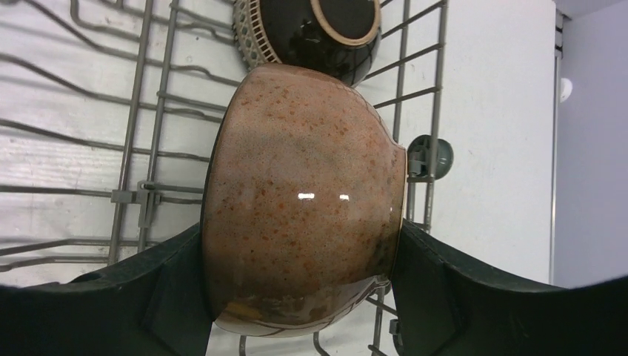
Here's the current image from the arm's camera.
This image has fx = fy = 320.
gripper aperture needed for the speckled terracotta bowl at (x=304, y=185), in cm?
About 6.9 centimeters.

real length of the speckled terracotta bowl at (x=304, y=185), in cm?
About 9.9 centimeters.

Which is the closer of the two, the dish rack or the speckled terracotta bowl at (x=304, y=185)?
The speckled terracotta bowl.

Please report the distance between the lens and the dark brown bowl at (x=318, y=22). Measure in cm.
About 19.4 centimeters.

Q: distance between the dish rack at (x=145, y=119) and the dark brown bowl at (x=318, y=22), in cm?
About 12.5 centimeters.

